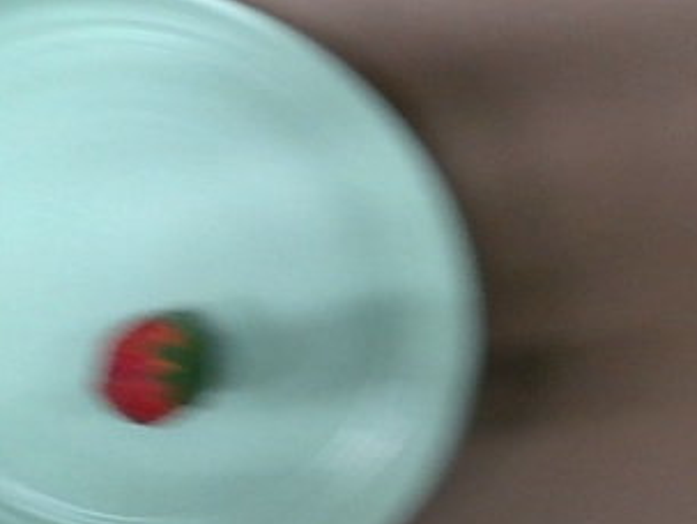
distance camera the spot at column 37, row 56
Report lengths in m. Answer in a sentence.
The spot at column 37, row 56 appears at a camera distance of 0.248 metres.
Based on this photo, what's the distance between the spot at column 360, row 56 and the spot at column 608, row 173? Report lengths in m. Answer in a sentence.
A straight line from the spot at column 360, row 56 to the spot at column 608, row 173 would be 0.080 metres long.
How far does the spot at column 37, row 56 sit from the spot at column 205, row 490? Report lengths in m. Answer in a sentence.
The distance separating the spot at column 205, row 490 and the spot at column 37, row 56 is roughly 0.141 metres.
